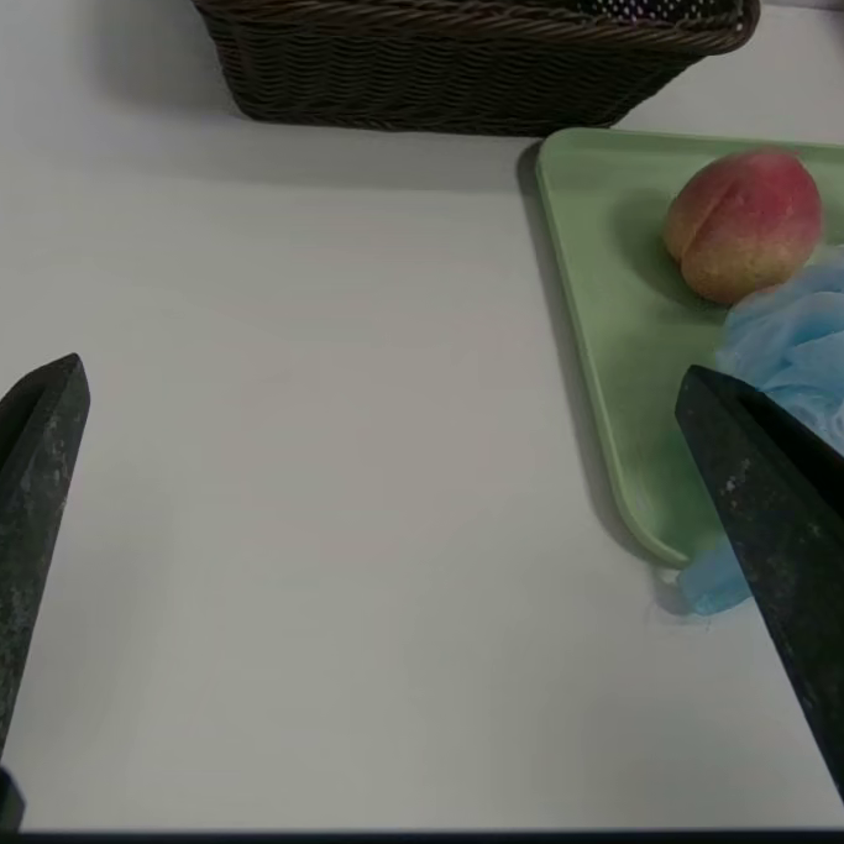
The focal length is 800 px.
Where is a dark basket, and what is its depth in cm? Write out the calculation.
Position in the image: (449, 45)
Edges: (216, 46), (739, 46)
Span in pixels = 739 − 216 = 523 px
Actual span ≈ 25.9 cm
Distance from the camera = focal length × actual span ÷ span in pixels = 800 × 25.9 ÷ 523 = 39.6 cm
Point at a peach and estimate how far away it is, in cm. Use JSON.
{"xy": [745, 220], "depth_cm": 37.2}
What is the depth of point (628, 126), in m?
0.484
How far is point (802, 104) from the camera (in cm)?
51.3
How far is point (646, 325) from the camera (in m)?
0.405
